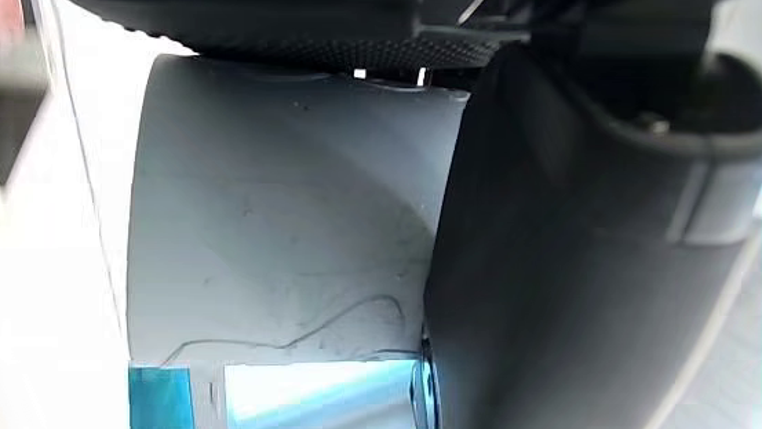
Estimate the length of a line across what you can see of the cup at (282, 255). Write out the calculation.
Physical span ≈ 5.6 cm
Endpoints: (269, 362), (307, 74)
Span in the image = √((307 − 269)² + (362 − 74)²) = 290 px
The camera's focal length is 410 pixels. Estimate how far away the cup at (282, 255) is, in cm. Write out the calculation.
Depth = focal length × physical span / span in the image = 410 × 5.6 / 290 = 7.9 cm
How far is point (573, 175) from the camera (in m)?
0.04
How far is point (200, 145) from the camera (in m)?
0.08
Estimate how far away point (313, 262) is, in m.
0.08
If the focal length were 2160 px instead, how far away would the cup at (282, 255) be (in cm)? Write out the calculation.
Depth = focal length × physical span / span in the image = 2160 × 5.6 / 290 = 41.7 cm
